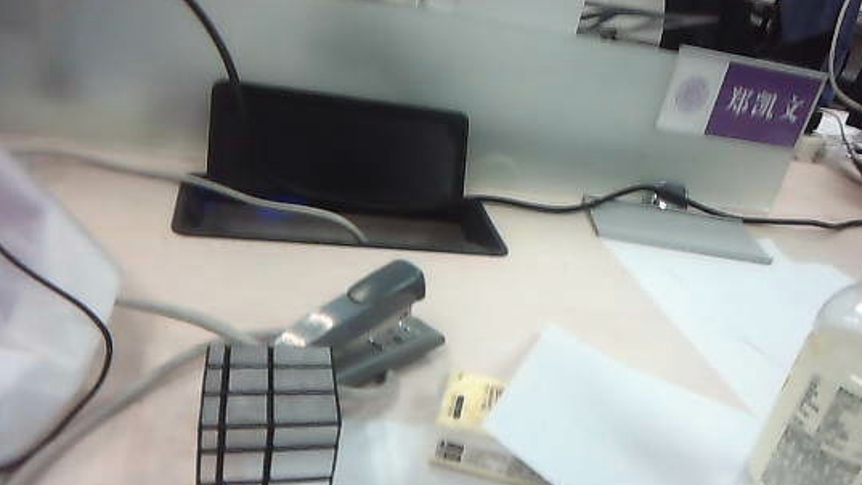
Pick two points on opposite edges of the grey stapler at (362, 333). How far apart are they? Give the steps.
Actual size ≈ 5.2 cm
Edges: (341, 296), (384, 369)
Size in pixels = √((384 − 341)² + (369 − 296)²) = 85 px
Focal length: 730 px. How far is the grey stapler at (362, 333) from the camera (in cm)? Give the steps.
Distance from the camera = focal length × actual size / size in pixels = 730 × 5.2 / 85 = 44.7 cm
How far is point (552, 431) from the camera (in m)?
0.351
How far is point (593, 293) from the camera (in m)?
0.597
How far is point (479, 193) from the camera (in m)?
0.736
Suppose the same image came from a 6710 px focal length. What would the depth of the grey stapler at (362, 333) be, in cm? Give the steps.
Distance from the camera = focal length × actual size / size in pixels = 6710 × 5.2 / 85 = 410.5 cm
